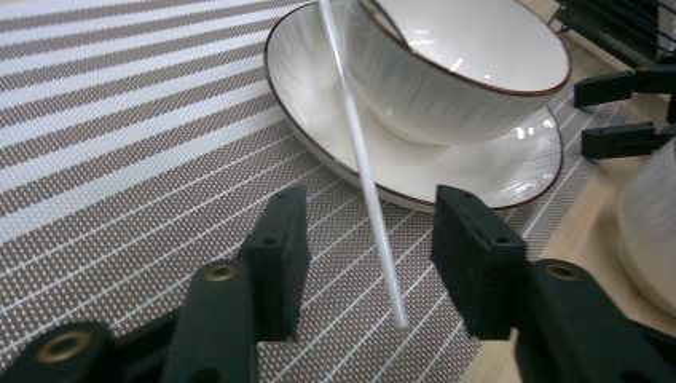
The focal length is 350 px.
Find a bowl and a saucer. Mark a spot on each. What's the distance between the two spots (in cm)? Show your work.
Bowl: at (458, 63), depth ≈ 20.9 cm
Saucer: at (506, 169), depth ≈ 20.6 cm
Difference in the image plane ≈ 7.1 cm
Depth difference = 20.9 − 20.6 = 0.3 cm
Distance = √(difference in the image plane² + depth difference²) = √(7.1² + 0.3²) = 7.1 cm
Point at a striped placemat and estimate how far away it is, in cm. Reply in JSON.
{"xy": [150, 149], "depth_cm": 16.5}
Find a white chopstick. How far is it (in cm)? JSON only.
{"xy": [369, 195], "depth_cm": 13.4}
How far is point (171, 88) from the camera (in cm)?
19.2
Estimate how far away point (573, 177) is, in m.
0.24
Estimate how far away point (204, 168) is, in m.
0.17
